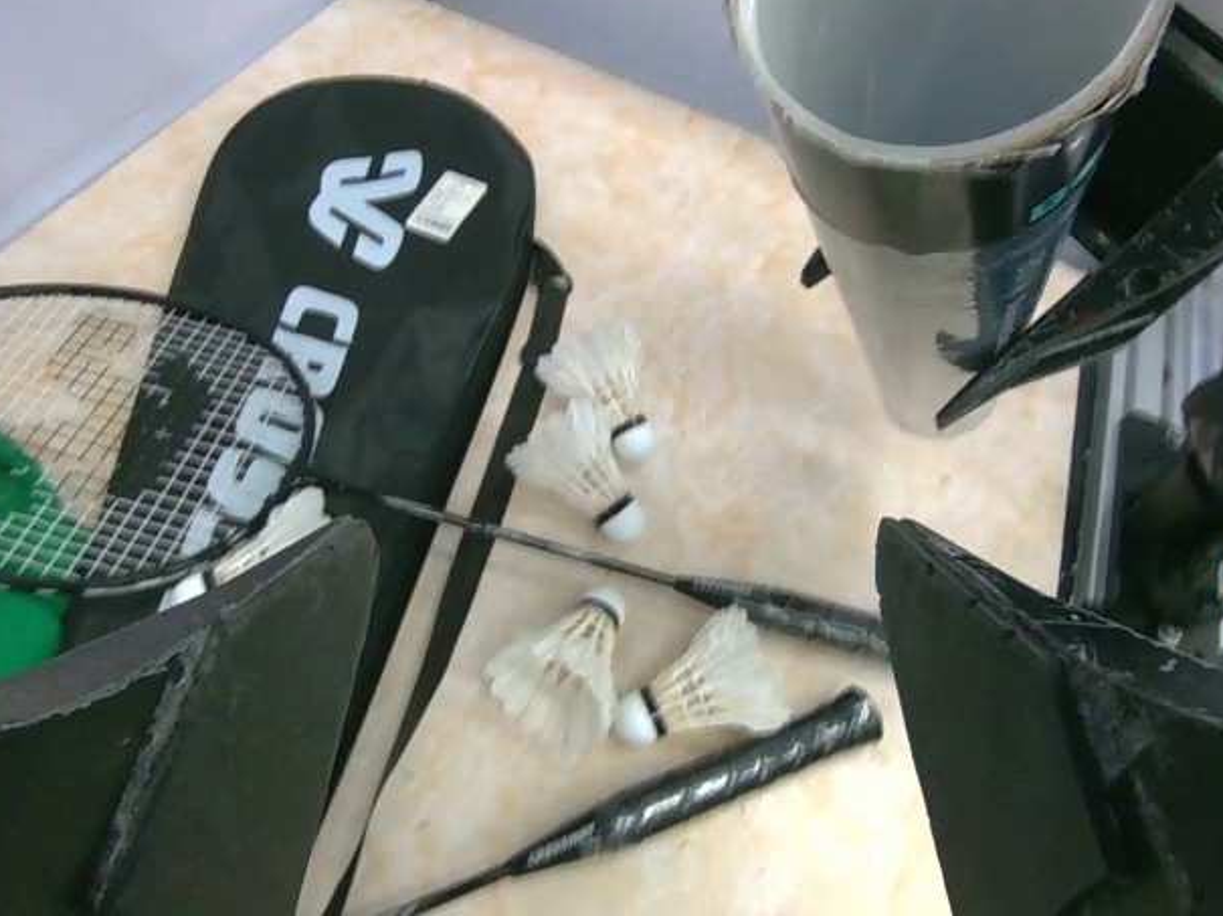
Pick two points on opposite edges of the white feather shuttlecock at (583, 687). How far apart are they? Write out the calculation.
Real size ≈ 5.7 cm
Opposite edges: (546, 629), (609, 728)
Apparent size = √((609 - 546)² + (728 - 629)²) = 117 px
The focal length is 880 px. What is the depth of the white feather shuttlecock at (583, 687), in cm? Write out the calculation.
Distance from the camera = focal length × real size / apparent size = 880 × 5.7 / 117 = 42.9 cm
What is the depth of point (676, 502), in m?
0.54
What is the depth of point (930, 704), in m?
0.12
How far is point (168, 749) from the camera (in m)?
0.08
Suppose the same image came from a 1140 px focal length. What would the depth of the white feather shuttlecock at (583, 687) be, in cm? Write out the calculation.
Distance from the camera = focal length × real size / apparent size = 1140 × 5.7 / 117 = 55.5 cm
